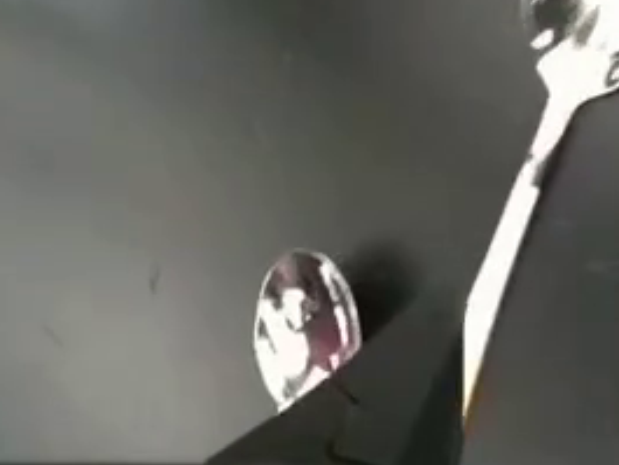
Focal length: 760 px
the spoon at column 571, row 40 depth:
6.4 inches
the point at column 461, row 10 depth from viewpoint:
7.5 inches
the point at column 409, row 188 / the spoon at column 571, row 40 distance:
2.3 inches
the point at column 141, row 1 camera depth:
10.1 inches
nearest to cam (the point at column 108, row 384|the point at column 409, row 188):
the point at column 409, row 188
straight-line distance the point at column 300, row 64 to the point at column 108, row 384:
4.9 inches
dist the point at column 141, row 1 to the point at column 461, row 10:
4.5 inches
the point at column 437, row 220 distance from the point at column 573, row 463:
2.7 inches
